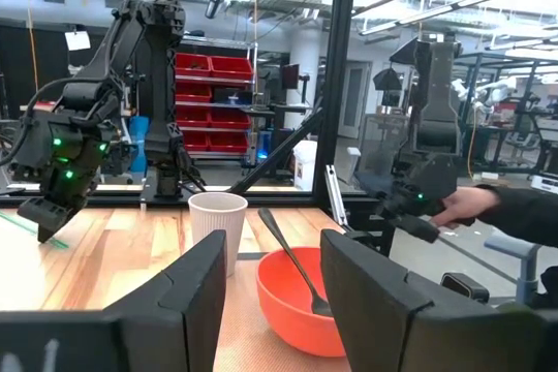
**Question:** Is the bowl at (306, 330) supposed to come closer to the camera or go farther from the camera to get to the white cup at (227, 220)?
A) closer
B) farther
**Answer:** B

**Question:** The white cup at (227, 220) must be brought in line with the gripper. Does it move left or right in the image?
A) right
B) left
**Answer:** A

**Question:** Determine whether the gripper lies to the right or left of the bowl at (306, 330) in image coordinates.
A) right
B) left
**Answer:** B

